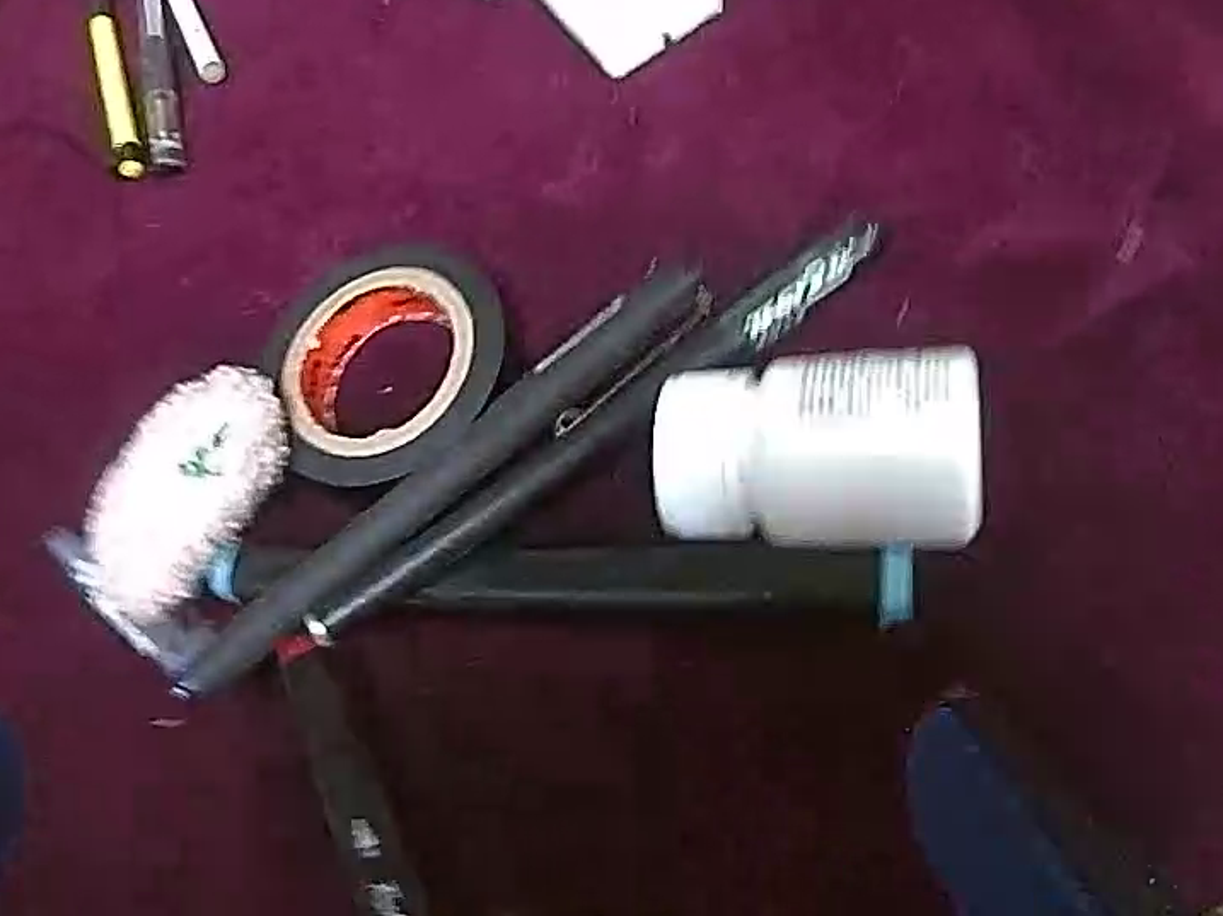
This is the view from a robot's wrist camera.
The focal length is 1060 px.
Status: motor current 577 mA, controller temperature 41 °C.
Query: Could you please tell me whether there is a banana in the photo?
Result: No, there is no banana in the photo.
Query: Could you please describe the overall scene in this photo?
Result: Several small items are gathered in a loose pile on a dark maroon surface, including a roll of tape, a white bottle, some dark pens or markers and a pale fuzzy object. A few more slim, pen-like items lie at the top left, and part of a white object shows at the top edge. Blue gripper tips are partly visible near the bottom corners.
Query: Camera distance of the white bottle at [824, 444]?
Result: Looks like 17.2 cm.
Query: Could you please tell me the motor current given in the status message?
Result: The motor current is 577 mA.
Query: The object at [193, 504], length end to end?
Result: Around 6.2 cm long.
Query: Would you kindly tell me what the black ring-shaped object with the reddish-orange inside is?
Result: A roll of black tape.
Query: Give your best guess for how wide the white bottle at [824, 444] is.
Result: The white bottle at [824, 444]: about 3.4 cm.
